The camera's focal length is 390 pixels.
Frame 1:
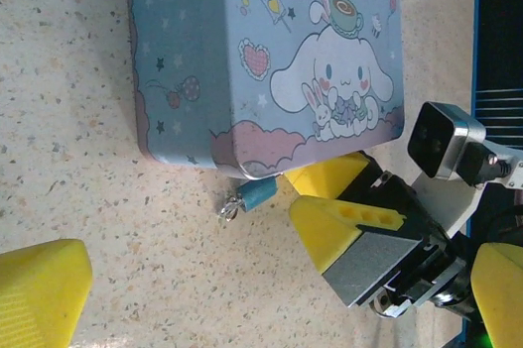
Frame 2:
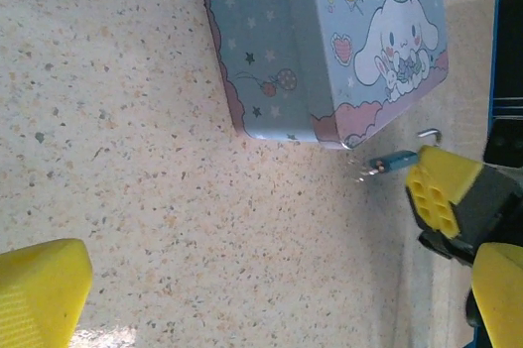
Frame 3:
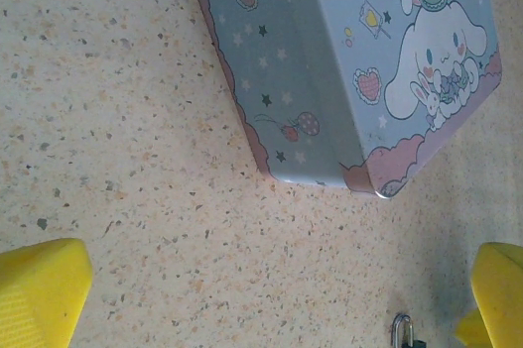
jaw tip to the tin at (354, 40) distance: 9.4 cm
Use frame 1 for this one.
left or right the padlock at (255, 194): Left
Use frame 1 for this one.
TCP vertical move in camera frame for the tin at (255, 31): Up
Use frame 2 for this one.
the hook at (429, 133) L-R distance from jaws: 18.7 cm right
